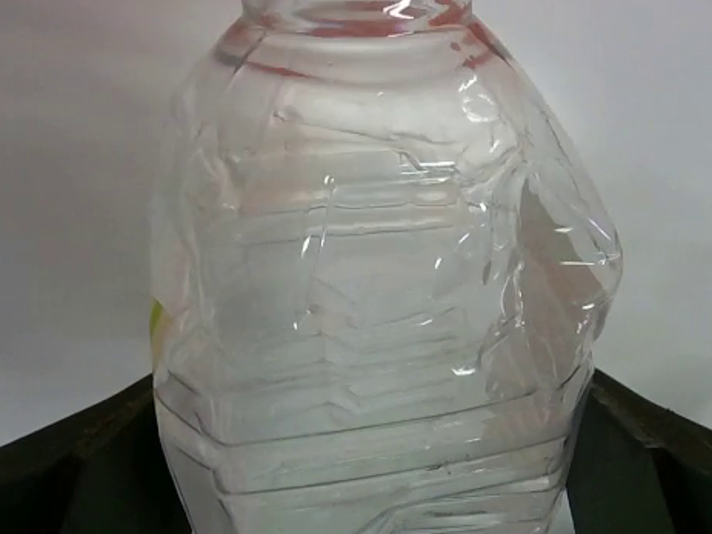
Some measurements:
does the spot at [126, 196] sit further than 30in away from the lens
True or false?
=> false
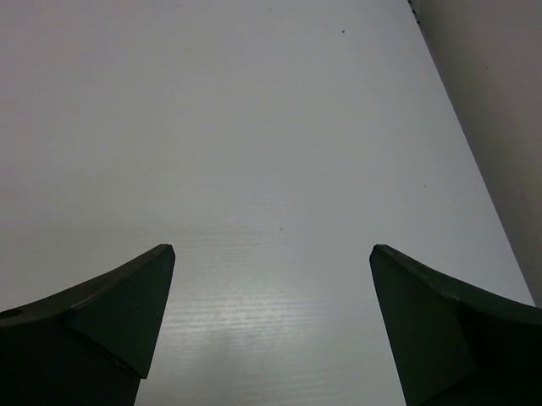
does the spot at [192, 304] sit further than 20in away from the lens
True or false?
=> false
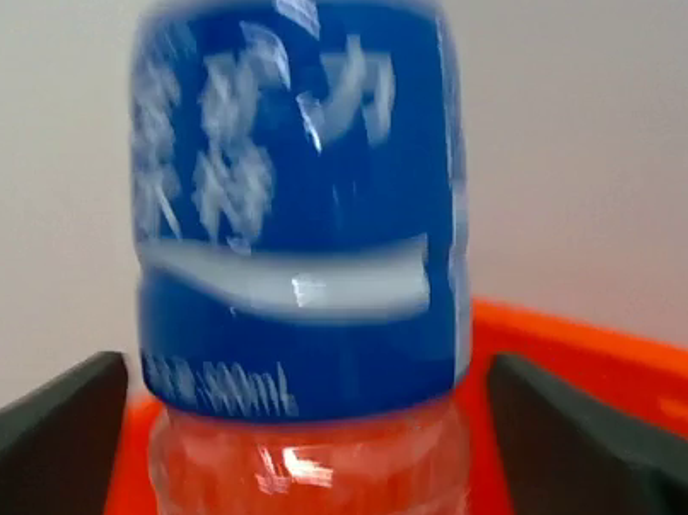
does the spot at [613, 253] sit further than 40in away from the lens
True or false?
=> false
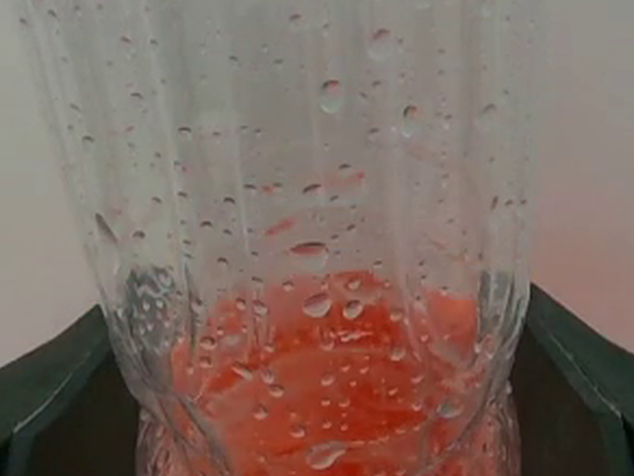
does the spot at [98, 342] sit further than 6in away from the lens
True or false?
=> false
